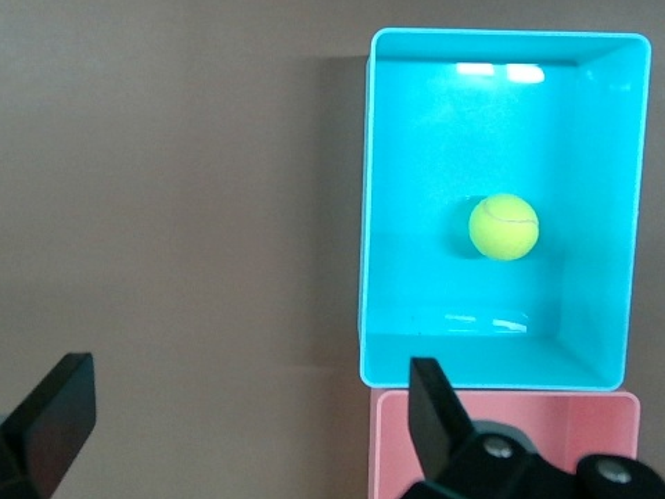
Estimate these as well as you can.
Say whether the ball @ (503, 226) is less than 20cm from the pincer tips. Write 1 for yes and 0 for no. 0
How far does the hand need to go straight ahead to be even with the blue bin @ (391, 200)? 40.8cm
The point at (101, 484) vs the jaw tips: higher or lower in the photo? lower
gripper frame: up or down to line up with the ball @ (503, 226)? down
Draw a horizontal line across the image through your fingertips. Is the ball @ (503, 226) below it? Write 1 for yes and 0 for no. 0
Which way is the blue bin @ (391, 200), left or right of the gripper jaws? right
